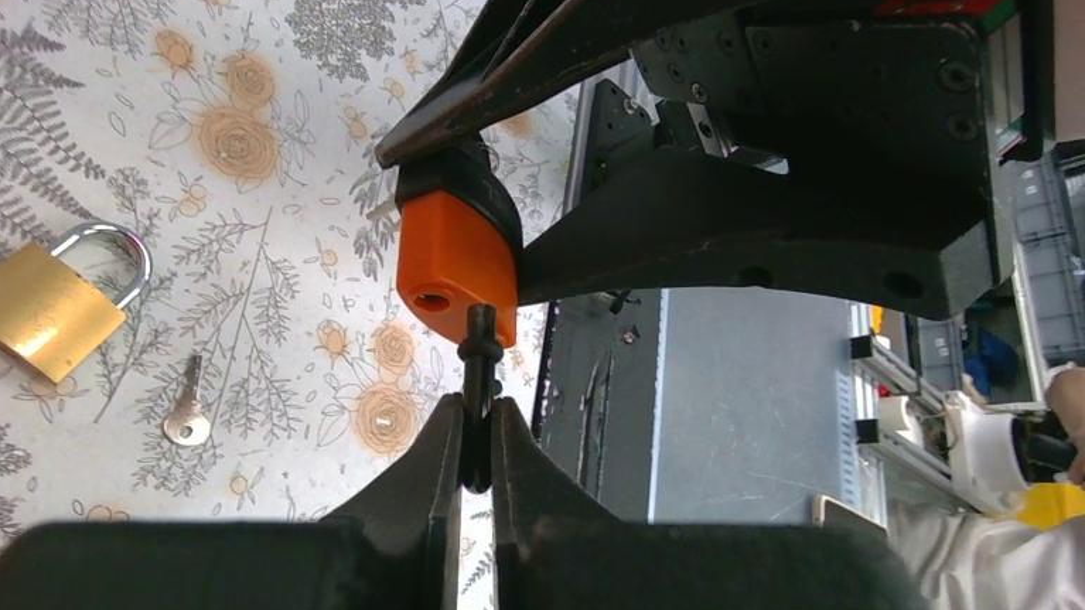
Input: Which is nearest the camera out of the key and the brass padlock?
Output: the brass padlock
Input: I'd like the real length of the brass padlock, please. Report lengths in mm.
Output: around 71 millimetres
